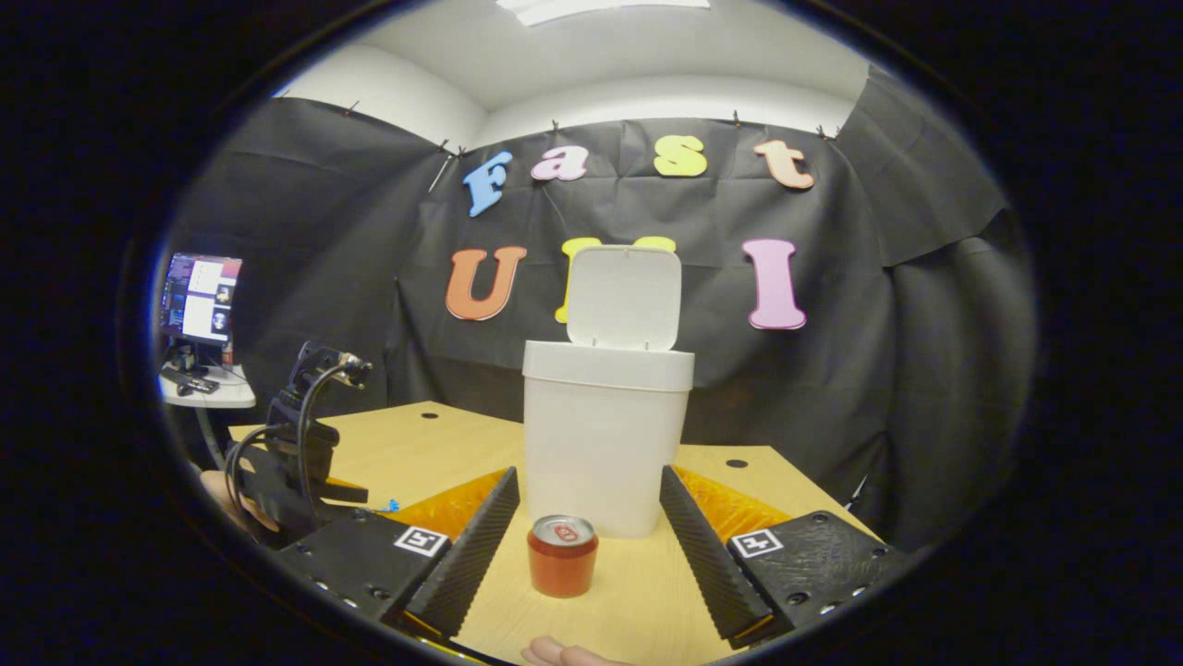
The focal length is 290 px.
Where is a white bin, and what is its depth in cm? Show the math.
Location: (610, 382)
Opposite edges: (525, 392), (688, 392)
Size in the image = 688 − 525 = 163 px
True size ≈ 17.6 cm
Distance = focal length × true size ÷ size in the image = 290 × 17.6 ÷ 163 = 31.3 cm
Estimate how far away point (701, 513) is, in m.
0.092
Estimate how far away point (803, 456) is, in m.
0.629
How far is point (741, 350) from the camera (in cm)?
70.7
